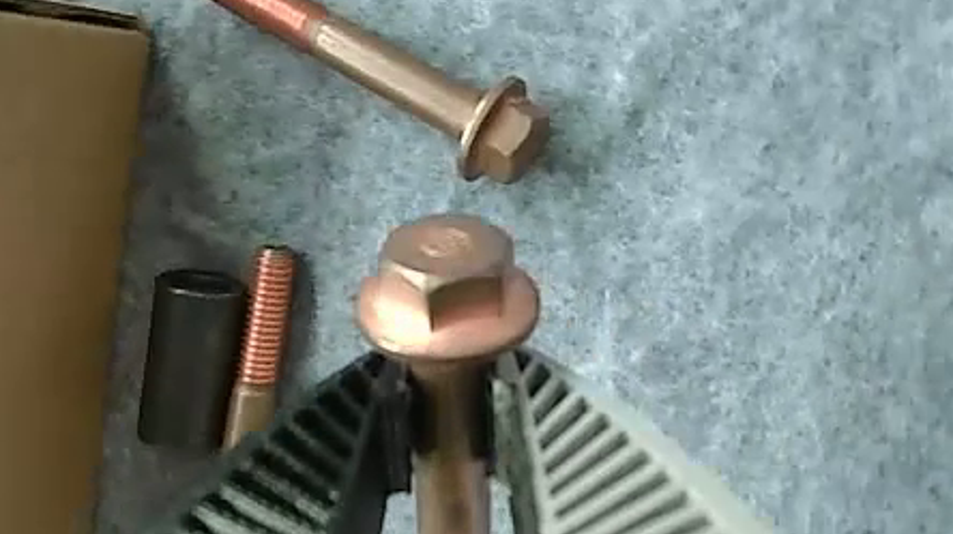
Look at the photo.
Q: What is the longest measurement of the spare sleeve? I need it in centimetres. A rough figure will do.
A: 4 cm
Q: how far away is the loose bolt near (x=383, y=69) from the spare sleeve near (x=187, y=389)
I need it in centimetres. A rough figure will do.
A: 8 cm
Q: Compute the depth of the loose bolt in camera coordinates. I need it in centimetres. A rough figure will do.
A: 18 cm
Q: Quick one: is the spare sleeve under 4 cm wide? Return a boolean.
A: True
